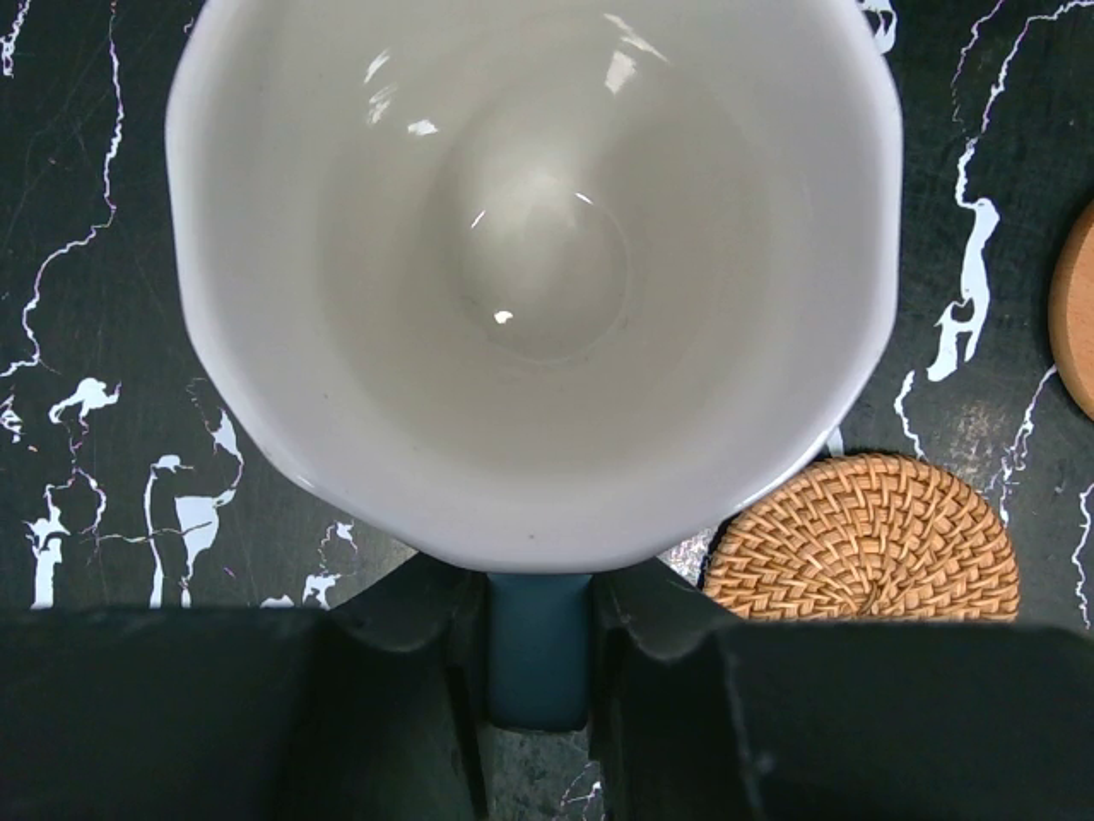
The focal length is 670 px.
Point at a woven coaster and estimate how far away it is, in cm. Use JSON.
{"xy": [867, 537], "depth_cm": 19.9}
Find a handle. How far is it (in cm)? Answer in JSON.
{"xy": [537, 657], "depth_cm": 9.7}
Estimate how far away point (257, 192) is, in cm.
8.0
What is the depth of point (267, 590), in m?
0.21
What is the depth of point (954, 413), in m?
0.20
